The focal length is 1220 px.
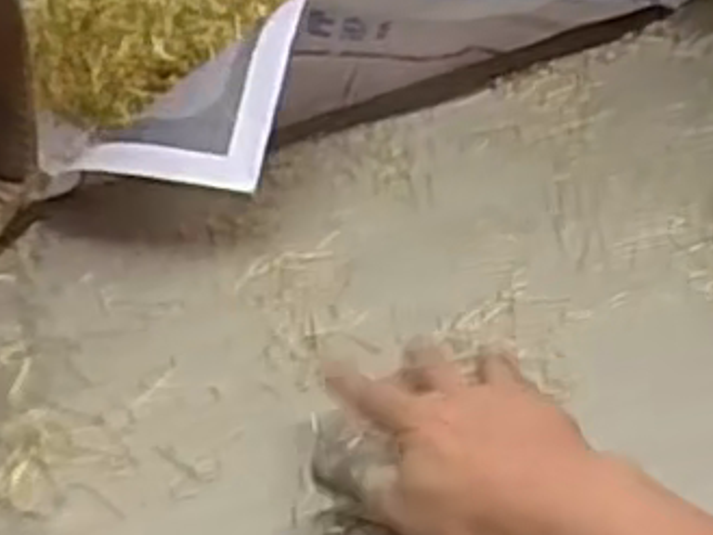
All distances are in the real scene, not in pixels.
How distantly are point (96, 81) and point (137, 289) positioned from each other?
181 millimetres

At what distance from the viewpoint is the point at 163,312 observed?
67.6cm

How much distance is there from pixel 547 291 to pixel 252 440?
0.177 m

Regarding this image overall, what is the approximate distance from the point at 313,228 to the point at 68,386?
6.37 inches

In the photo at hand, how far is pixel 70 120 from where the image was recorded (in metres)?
0.822

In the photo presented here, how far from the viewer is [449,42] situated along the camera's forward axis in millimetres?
817

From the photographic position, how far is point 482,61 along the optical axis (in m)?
0.845

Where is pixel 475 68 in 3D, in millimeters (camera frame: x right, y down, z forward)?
(82, -135, 844)

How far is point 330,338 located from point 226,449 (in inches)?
3.36

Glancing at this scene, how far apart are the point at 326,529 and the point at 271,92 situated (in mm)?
257

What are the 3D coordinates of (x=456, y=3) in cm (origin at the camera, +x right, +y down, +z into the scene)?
(6.4, -16.7, 79.0)

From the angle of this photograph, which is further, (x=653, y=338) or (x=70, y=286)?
(x=70, y=286)

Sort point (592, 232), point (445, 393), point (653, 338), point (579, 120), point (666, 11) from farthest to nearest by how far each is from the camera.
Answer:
point (666, 11)
point (579, 120)
point (592, 232)
point (653, 338)
point (445, 393)

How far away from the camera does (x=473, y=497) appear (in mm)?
452

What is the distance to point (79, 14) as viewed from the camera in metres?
0.841

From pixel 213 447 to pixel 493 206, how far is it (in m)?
0.228

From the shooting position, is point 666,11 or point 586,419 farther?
point 666,11

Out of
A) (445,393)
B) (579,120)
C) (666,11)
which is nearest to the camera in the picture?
(445,393)

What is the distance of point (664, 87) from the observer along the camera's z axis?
81.2cm

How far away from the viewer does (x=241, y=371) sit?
631 millimetres

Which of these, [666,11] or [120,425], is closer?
[120,425]

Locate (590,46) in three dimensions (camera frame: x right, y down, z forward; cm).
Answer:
(16.3, -15.5, 85.5)

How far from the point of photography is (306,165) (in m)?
0.769
